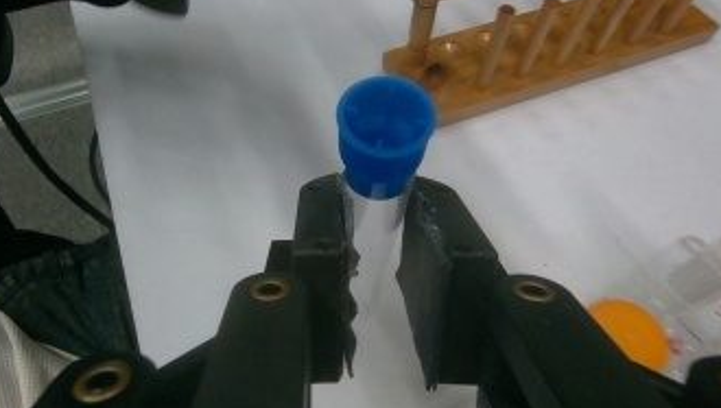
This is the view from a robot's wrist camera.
point [639, 114] z-depth (metres):
0.33
point [514, 121] range from camera (metres):
0.32
point [293, 308] z-depth (metres):
0.07
estimated 3D distance, point [639, 114] to point [226, 256] (metres):
0.29
which farther point [263, 265] vs point [601, 160]:
point [601, 160]
